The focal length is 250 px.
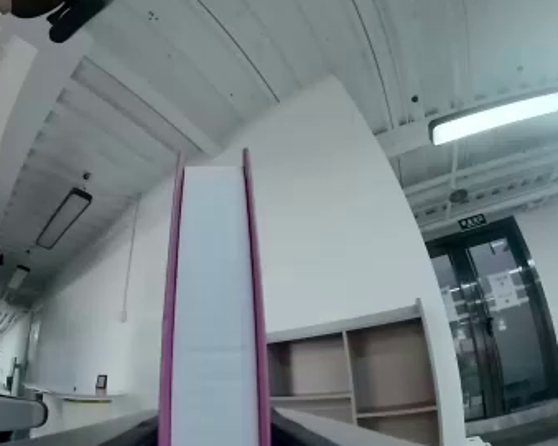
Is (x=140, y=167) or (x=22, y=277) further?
(x=22, y=277)

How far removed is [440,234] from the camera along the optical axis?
3020 millimetres

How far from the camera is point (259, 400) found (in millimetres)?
75

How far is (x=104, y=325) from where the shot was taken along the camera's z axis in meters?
1.869

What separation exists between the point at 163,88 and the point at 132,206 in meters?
1.473

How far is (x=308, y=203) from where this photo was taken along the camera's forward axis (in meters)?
1.350

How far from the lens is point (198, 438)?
62 millimetres

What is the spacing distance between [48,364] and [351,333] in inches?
165.51

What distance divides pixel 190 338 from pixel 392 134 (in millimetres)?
2545

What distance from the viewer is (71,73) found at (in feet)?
4.305

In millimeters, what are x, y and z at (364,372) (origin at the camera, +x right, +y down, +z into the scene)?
(344, 529, 822)

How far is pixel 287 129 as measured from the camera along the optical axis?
1.724 metres

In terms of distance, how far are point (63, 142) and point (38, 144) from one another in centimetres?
26.3

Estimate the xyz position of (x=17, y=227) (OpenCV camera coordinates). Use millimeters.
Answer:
(-3499, -168, 2285)

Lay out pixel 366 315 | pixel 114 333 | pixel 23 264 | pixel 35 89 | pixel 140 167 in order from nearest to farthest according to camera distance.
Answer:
pixel 366 315
pixel 35 89
pixel 114 333
pixel 140 167
pixel 23 264

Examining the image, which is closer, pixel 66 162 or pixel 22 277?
pixel 66 162

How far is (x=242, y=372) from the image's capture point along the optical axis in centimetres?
8.0

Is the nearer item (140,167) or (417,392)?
(417,392)

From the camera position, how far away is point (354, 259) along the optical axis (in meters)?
1.087

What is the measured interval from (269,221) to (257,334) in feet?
4.379

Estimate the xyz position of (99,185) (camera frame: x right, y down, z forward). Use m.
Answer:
(-1.851, -0.499, 2.251)

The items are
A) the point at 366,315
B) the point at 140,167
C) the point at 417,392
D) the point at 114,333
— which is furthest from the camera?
the point at 140,167

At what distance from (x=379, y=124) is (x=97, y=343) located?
10.805 ft
